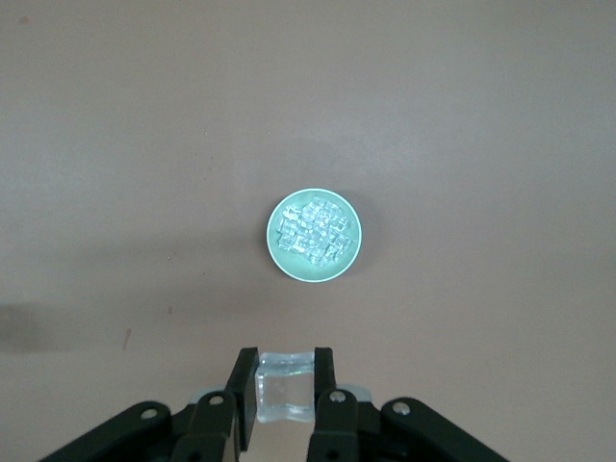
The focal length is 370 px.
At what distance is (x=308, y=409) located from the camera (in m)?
0.149

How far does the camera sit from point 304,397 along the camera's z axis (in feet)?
0.496

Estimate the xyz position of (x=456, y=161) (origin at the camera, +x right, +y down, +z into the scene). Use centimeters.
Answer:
(22.5, -11.0, 57.0)

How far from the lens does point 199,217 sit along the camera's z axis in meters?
0.576

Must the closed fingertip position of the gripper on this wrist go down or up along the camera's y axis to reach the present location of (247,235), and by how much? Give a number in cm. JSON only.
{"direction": "up", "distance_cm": 5.5}

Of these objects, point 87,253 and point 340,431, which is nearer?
point 340,431

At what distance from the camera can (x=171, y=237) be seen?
57.9 cm

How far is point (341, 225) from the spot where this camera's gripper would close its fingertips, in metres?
0.401

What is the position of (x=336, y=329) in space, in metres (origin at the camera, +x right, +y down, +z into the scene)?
(0.042, 0.157, 0.602)

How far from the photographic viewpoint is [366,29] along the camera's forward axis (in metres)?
0.544

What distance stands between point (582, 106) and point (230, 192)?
0.553 m

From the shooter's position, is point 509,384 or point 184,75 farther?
point 509,384

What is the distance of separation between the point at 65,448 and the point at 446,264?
0.569 m

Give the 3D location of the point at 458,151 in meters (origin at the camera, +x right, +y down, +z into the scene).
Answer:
(0.227, -0.124, 0.569)

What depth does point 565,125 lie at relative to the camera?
565mm

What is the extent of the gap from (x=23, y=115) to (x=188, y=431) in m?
0.647

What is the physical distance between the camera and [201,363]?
60.7 cm

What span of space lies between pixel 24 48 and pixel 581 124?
0.842 meters

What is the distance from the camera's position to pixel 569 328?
23.91 inches

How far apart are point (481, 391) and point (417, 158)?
403 mm

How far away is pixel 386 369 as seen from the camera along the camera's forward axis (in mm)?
613

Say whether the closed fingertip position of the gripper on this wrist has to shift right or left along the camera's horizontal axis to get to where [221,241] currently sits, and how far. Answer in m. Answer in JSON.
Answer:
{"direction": "left", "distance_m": 0.127}

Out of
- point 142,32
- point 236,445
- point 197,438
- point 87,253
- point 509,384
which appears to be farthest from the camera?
point 509,384

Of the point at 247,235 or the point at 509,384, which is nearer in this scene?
the point at 247,235

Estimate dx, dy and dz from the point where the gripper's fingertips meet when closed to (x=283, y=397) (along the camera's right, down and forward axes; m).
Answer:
(0.000, 0.008, -0.012)

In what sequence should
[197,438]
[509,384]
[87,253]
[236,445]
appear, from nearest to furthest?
[197,438] < [236,445] < [87,253] < [509,384]

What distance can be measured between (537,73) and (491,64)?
0.236 feet
